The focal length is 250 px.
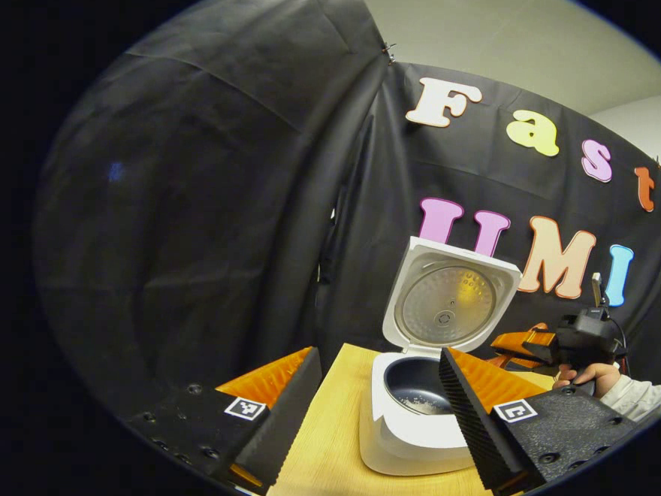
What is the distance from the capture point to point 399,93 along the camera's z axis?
0.79 meters

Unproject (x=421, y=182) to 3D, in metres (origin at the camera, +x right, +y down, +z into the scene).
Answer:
(0.313, -0.267, 0.772)

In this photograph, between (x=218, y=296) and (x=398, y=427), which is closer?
(x=398, y=427)

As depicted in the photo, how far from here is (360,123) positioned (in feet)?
2.37

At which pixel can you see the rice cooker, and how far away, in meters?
(415, 421), 0.185 meters

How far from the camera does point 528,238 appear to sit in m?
0.60

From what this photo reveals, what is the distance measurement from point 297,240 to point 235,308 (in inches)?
10.75

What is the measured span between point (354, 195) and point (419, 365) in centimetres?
58.8

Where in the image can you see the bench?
(331,437)

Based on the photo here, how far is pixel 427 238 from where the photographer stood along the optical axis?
0.77 meters

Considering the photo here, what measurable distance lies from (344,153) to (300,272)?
16.96 inches

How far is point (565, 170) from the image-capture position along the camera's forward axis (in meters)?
0.52

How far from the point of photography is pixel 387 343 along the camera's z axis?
78.0 cm

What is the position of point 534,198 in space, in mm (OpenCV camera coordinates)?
(686, -202, 586)

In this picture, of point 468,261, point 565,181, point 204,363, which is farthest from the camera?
point 565,181

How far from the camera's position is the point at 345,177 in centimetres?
74.9

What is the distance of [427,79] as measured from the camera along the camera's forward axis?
73.8 cm

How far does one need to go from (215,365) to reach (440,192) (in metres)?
0.88
